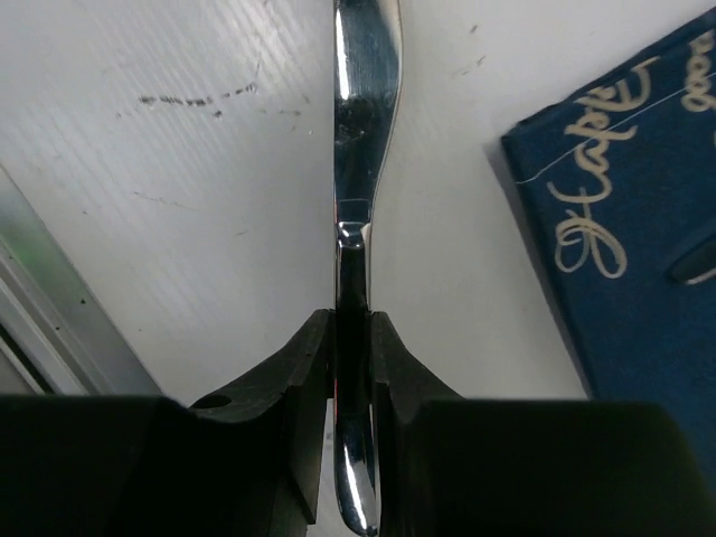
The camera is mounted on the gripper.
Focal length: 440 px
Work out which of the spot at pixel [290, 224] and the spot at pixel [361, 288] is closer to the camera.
spot at pixel [361, 288]
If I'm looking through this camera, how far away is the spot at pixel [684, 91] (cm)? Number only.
17.2
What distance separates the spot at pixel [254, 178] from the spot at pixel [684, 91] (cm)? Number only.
17.1
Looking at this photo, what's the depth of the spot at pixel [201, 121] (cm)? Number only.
15.5
